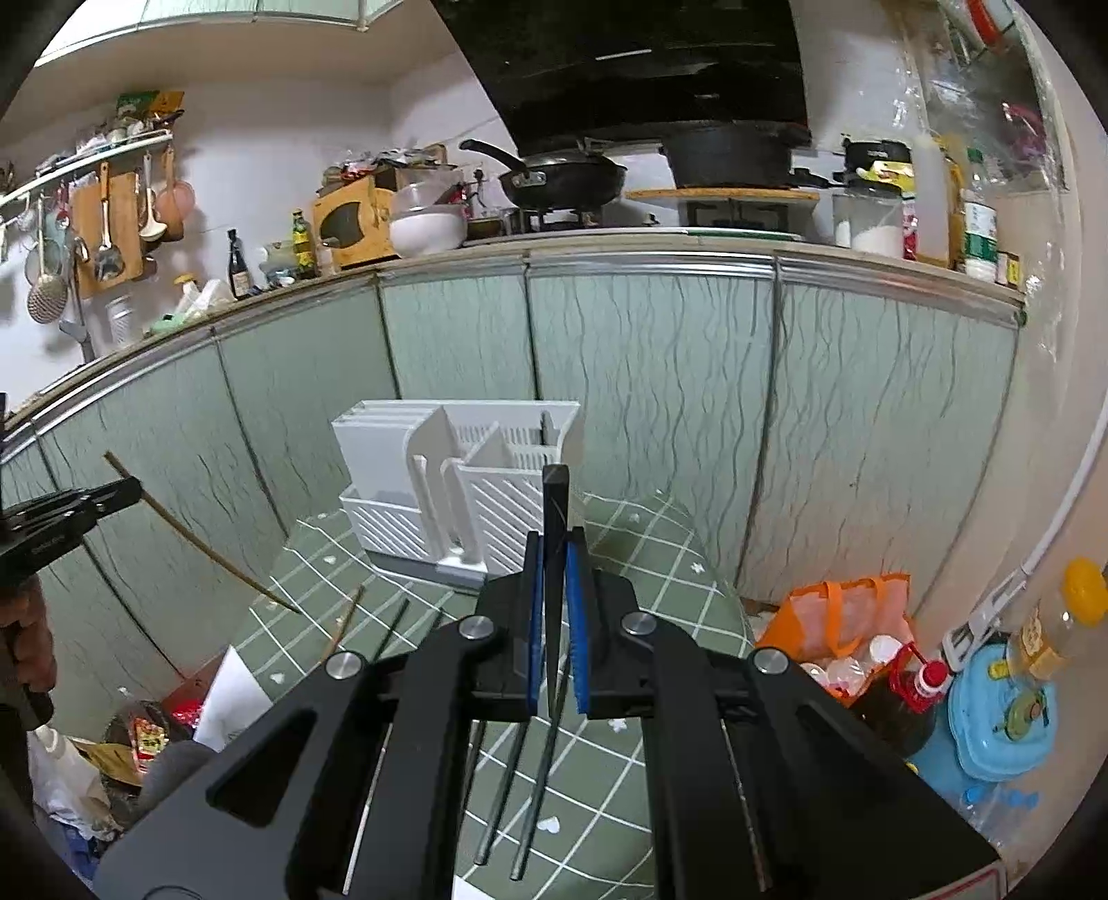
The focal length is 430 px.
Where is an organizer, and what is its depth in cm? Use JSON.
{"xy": [448, 476], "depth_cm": 34.3}
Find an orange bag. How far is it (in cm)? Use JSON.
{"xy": [825, 620], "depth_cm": 50.9}
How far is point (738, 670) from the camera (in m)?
0.069
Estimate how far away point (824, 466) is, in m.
0.591
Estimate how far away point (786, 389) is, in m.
0.579
